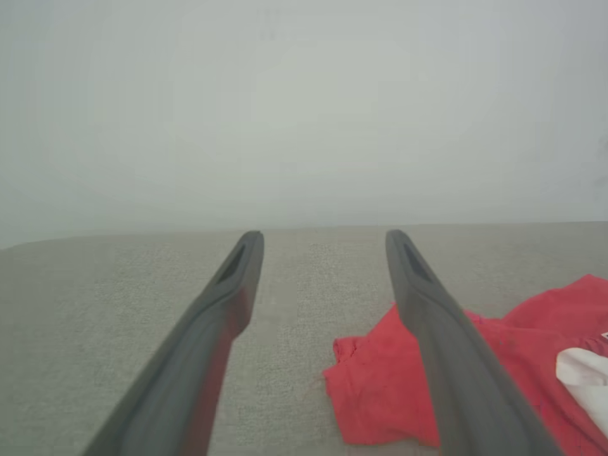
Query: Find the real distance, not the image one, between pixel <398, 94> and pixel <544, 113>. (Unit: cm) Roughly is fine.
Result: 31 centimetres
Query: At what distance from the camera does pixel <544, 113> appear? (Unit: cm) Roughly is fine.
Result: 54 centimetres
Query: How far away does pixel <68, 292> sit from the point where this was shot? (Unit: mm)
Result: 333 millimetres
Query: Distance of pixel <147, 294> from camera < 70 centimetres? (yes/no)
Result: yes
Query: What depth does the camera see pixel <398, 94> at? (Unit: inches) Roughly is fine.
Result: 20 inches
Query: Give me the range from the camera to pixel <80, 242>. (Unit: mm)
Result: 432 millimetres
